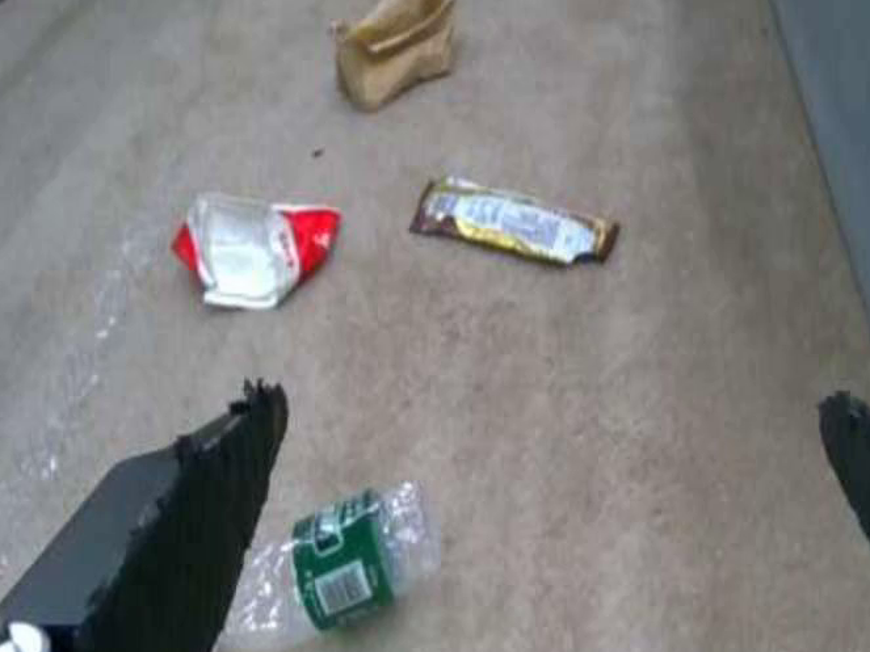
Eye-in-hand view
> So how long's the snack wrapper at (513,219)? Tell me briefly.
It measures roughly 208 mm.
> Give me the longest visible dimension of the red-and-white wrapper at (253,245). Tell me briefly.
Probably 145 mm.
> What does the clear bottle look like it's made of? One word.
Plastic
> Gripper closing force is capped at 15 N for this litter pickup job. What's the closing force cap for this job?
The closing force is capped at 15 N.
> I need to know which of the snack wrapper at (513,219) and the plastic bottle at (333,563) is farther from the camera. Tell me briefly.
The snack wrapper is further away.
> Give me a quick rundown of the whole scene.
A few pieces of litter are scattered on a brownish-grey surface: a clear bottle with a green label, a red and silver-white wrapper, a brown and yellow wrapper, and a crumpled brown item at the top. Dark gripper fingers show at the left and right edges.
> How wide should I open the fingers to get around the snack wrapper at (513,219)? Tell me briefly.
Around 61 mm, I'd say.
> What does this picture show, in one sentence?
A gripper's view of several bits of discarded packaging lying on a plain brownish-grey surface.
